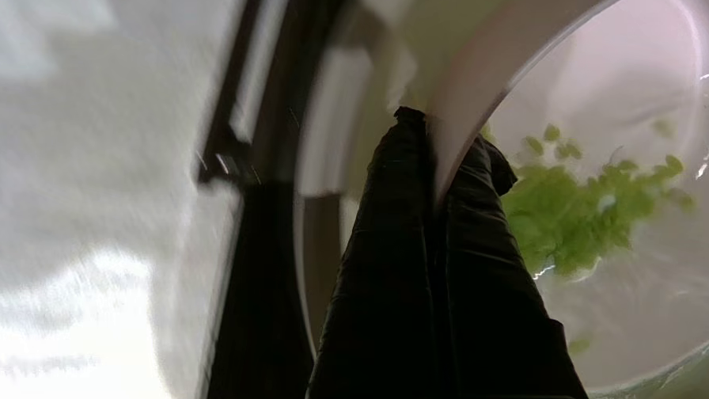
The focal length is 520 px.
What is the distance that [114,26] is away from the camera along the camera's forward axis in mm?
285

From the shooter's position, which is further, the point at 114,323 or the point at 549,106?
the point at 114,323

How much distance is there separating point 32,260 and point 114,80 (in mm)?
107

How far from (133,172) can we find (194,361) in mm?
112

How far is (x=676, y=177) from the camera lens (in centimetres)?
16.9

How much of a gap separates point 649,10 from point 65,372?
0.32 meters

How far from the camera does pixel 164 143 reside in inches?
11.51

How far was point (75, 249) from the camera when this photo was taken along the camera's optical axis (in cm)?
28.6

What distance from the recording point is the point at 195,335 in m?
0.30

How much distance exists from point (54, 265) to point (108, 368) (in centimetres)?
6.3

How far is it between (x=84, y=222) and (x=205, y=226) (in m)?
0.06

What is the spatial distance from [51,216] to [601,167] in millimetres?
273

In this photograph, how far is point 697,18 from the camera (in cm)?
13.9

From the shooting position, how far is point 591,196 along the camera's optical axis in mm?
176

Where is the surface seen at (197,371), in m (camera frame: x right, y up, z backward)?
(-0.089, -0.098, -0.300)

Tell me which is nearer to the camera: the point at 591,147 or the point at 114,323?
the point at 591,147

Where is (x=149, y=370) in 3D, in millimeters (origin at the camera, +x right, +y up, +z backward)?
(-114, -95, -295)

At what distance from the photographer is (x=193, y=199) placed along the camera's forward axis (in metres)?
0.30

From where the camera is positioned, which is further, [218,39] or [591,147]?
[218,39]

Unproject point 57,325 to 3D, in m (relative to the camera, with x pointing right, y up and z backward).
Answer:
(-0.160, -0.068, -0.286)

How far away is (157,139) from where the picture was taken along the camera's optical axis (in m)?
0.29
